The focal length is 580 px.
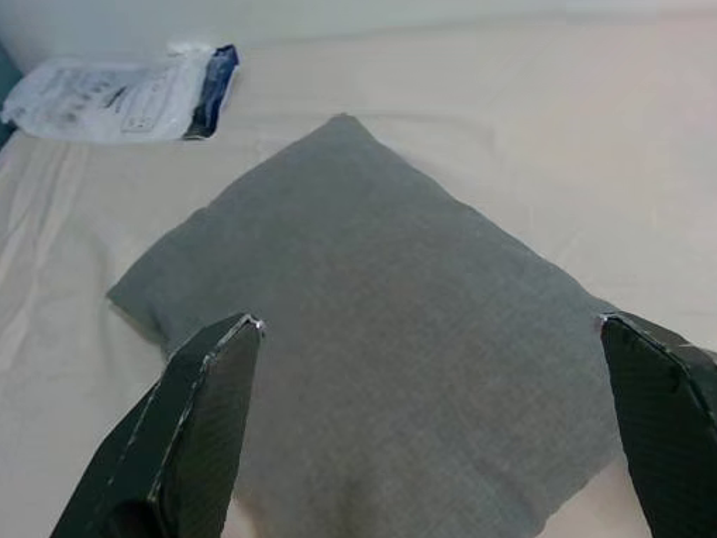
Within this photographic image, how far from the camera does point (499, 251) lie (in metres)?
0.336

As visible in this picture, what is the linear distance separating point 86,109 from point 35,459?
0.495 meters

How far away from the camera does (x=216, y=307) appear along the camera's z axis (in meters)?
0.390

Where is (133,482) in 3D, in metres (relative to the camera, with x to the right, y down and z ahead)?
(-0.027, 0.025, 0.069)

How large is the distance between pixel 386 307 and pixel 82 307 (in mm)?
358

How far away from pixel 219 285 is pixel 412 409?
0.174 m

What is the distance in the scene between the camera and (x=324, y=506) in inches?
11.59

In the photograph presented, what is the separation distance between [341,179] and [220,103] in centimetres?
39.2

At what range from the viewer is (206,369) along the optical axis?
0.085 meters

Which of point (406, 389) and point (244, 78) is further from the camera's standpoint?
point (244, 78)

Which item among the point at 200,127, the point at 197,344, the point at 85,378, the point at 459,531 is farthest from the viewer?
the point at 200,127

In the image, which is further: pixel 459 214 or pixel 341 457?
pixel 459 214

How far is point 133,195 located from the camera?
65.8 cm

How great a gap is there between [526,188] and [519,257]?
0.238 meters

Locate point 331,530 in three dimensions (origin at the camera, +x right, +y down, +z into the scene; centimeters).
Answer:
(-1.4, 13.2, 28.9)

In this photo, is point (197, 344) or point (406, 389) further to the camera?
point (406, 389)

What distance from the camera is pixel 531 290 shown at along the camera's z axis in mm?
313

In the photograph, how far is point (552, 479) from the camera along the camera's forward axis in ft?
0.916

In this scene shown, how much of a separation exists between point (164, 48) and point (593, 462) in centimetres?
78.9

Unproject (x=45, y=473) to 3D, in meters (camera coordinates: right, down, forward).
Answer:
(-0.235, 0.155, 0.440)

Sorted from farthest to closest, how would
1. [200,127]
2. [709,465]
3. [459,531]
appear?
[200,127], [459,531], [709,465]

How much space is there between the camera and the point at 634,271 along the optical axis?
0.464 metres

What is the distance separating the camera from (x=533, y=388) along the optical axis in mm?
285
